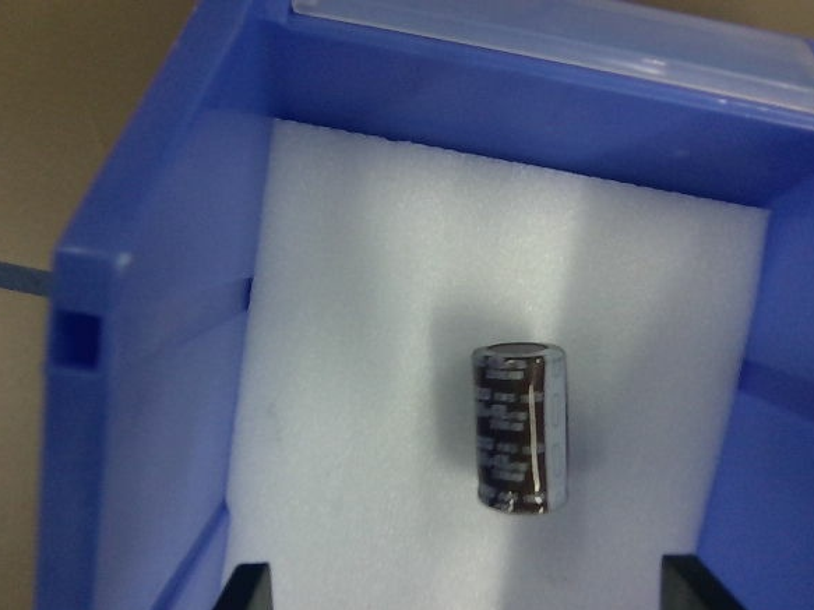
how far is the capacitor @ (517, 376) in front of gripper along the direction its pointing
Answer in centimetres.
5.8 cm.

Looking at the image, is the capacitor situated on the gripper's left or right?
Right.

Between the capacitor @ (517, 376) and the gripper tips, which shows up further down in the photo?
The gripper tips.

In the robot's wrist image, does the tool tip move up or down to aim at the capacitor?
Up.

